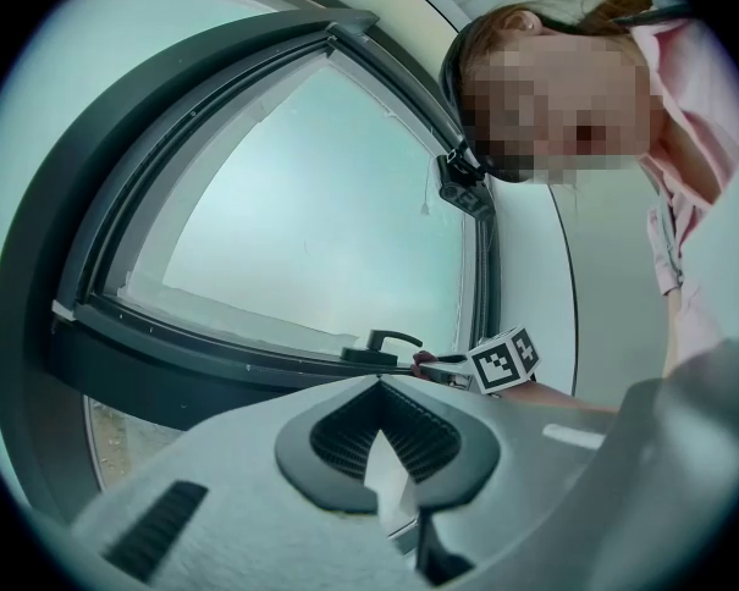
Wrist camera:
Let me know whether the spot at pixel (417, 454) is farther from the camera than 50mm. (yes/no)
yes
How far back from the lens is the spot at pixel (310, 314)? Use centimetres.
28.9cm.
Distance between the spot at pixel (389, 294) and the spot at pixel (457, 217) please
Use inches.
It comes to 19.7in.
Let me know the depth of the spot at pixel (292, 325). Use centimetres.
About 27.0cm.
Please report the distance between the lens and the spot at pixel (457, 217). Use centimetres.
Maybe 65.0cm.
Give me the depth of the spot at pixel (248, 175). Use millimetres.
I'd say 228mm.
